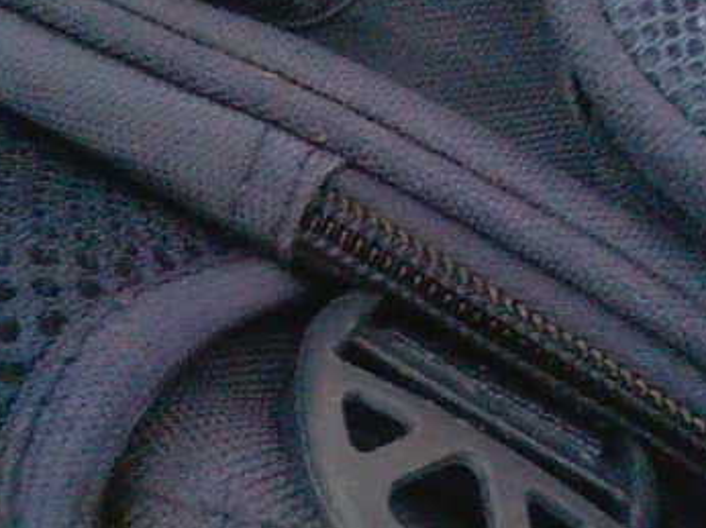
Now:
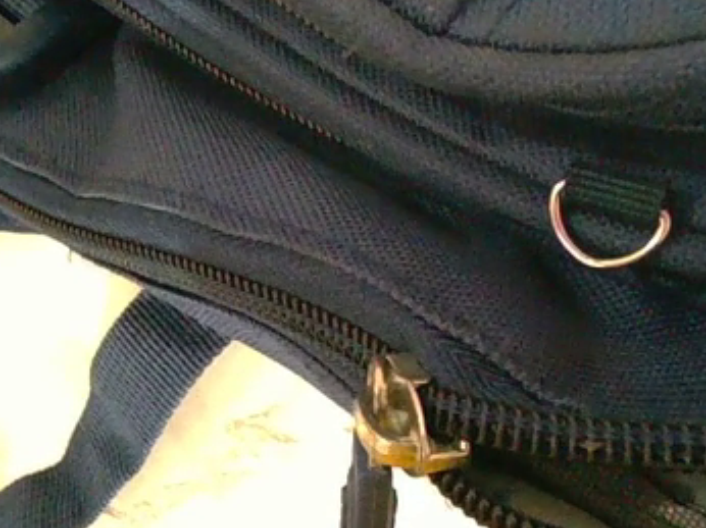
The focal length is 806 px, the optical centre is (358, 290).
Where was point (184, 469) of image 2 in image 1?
out of view
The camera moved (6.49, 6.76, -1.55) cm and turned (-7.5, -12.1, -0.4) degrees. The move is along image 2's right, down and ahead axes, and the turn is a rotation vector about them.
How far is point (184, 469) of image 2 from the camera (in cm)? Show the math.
Same point in image 1: out of view, so can't triangulate
Depth ≈ 17.0 cm
